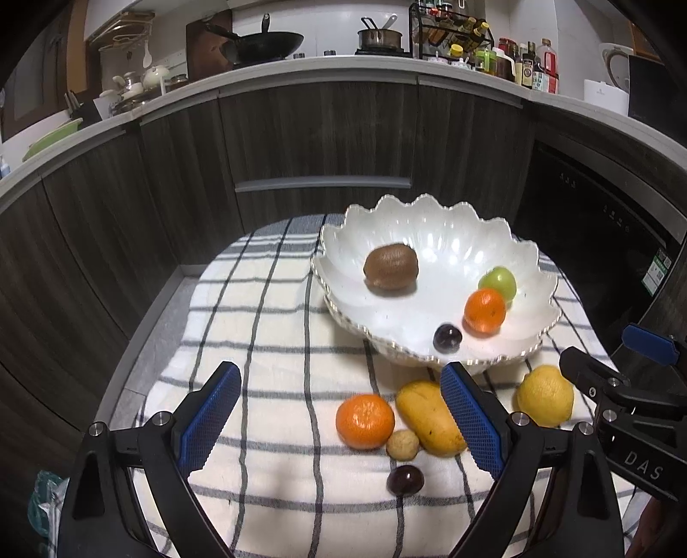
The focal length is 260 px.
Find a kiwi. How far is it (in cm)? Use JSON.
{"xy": [391, 266], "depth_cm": 28.2}
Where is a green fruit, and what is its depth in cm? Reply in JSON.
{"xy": [498, 281], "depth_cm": 25.7}
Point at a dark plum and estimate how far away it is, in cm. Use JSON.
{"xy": [448, 338], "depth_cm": 23.4}
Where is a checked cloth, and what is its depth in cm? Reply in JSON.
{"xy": [266, 326], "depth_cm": 28.4}
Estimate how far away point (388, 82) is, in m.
0.55
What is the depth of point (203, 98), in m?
0.57
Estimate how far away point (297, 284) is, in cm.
33.4
